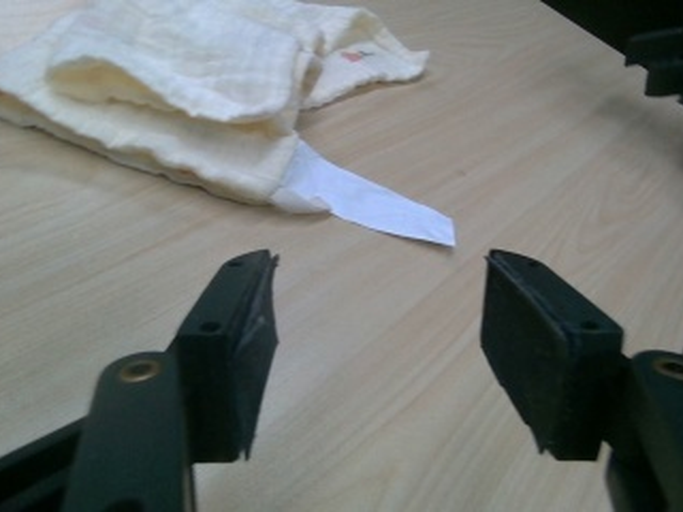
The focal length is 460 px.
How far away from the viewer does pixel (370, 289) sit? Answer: 0.198 m
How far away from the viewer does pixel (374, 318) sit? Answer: 0.189 m
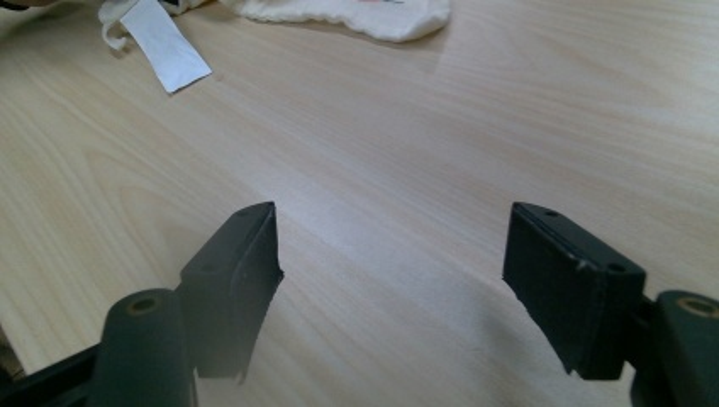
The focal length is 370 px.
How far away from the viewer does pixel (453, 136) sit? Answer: 0.162 m
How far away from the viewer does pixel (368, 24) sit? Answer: 0.213 m
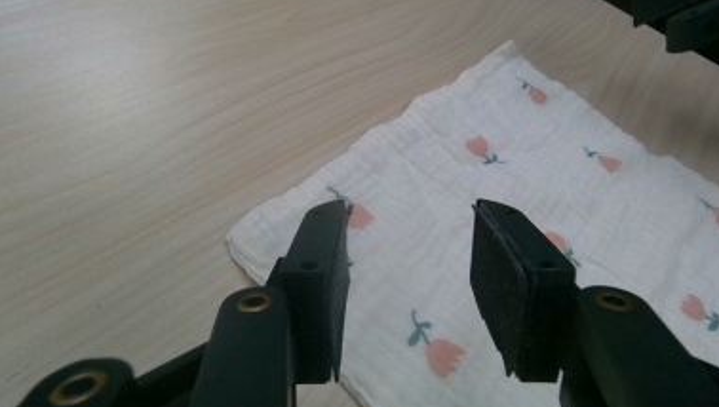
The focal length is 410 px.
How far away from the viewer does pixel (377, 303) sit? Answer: 0.176 m
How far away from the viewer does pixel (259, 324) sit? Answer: 0.063 m
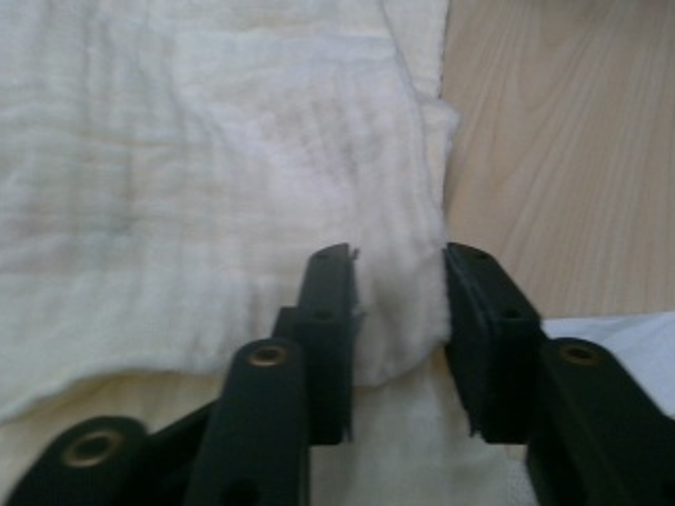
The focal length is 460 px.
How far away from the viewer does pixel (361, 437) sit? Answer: 0.108 m
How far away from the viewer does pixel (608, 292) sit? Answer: 0.136 m
